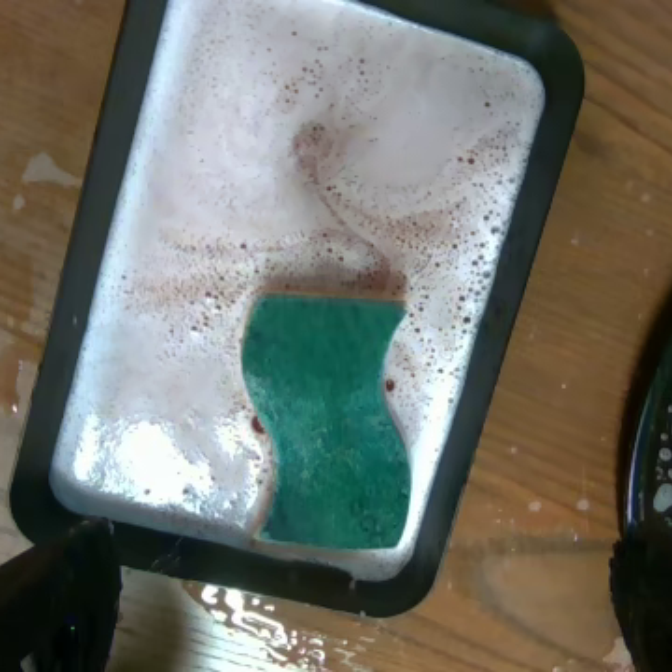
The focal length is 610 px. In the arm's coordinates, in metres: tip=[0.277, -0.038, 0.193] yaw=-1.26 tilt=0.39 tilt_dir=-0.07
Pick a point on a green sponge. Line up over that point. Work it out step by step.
Green sponge: pixel (318, 336)
Spot straight below the gripper: (304, 373)
Error right in the picture ≈ 0.006 m
Error up in the picture ≈ 0.017 m
Picture right, in the arm's axes = (cos(yaw), sin(yaw)) = (cos(-1.26), sin(-1.26)) = (0.306, -0.952)
Picture up, in the arm's axes = (-sin(yaw), cos(yaw)) = (0.952, 0.306)
Move = error right × picture right + error up × picture up = 0.006 × (0.306, -0.952) + 0.017 × (0.952, 0.306) = (0.018, -0.001) m
Target = tip + move = (0.277, -0.038) + (0.018, -0.001) = (0.295, -0.039) m
Distance to move = √(0.018² + (-0.001)²) = 0.018 m
Lined up before the move (within 0.02 m)? 0.018 < 0.02, so yes
